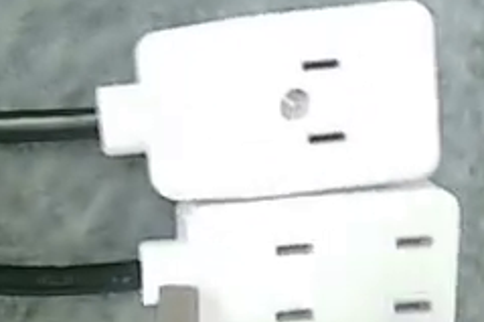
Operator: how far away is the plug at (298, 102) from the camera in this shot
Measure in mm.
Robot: about 152 mm
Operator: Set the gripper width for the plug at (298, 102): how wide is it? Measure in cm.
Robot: about 3.0 cm
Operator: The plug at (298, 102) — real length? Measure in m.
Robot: about 0.057 m
